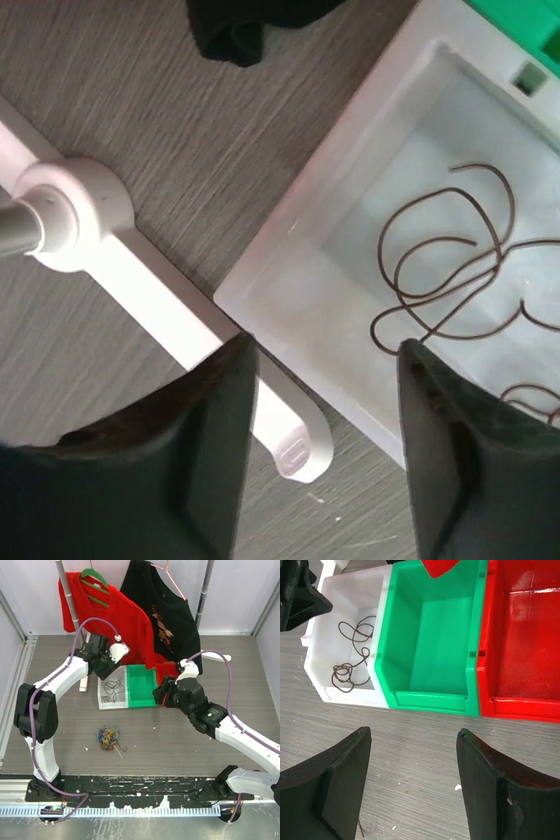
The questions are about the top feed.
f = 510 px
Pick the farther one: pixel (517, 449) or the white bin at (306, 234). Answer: white bin at (306, 234)
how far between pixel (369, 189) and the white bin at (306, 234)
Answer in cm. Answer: 6.7
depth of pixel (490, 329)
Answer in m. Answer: 0.219
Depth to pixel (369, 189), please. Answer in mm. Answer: 223
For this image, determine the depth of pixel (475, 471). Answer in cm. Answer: 6.5
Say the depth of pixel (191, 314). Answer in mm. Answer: 261
